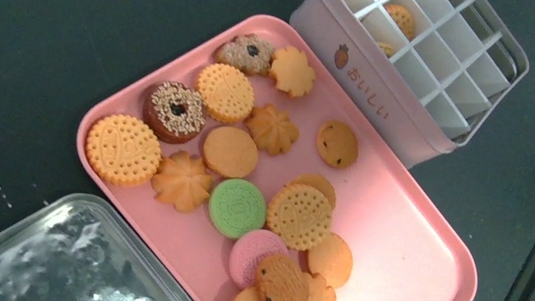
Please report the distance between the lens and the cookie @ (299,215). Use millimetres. 270
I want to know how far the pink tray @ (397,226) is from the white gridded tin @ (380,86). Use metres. 0.119
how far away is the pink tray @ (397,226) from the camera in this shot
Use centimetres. 32.6
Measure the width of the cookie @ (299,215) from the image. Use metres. 0.049
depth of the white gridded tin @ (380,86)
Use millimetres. 312
